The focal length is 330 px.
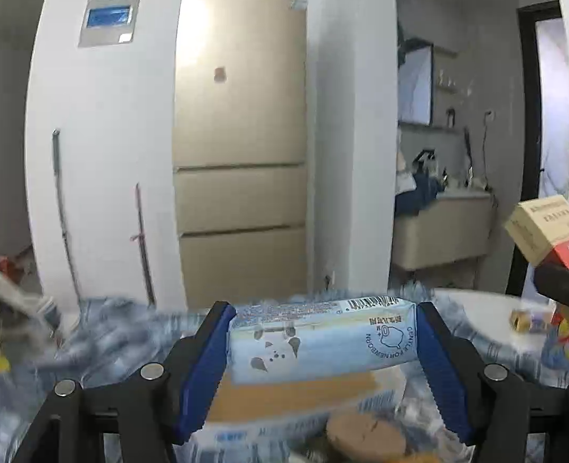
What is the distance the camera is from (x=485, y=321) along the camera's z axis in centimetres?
49.8

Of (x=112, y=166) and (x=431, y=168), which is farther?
(x=431, y=168)

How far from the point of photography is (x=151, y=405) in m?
0.066

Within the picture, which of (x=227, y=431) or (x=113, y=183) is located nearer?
(x=227, y=431)

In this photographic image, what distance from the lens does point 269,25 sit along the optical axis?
1.102 meters

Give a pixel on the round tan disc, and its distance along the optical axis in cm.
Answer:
(366, 436), 25.1 cm

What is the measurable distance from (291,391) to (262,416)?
0.176 feet

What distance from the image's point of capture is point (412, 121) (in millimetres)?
1908

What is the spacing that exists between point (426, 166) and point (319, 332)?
211.8 cm

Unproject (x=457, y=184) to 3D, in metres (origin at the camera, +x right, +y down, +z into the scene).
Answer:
(1.199, -0.322, 2.017)

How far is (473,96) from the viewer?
76.99 inches

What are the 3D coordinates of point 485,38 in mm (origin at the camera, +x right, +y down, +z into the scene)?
(1425, -1422, 1726)

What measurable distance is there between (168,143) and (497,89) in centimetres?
214.0

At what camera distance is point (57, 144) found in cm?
137.8

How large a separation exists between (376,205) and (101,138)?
4.775ft

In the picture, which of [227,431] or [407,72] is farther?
[407,72]

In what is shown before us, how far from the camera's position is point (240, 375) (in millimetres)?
108

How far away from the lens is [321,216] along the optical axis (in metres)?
1.809

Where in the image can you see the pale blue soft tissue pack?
(322, 341)
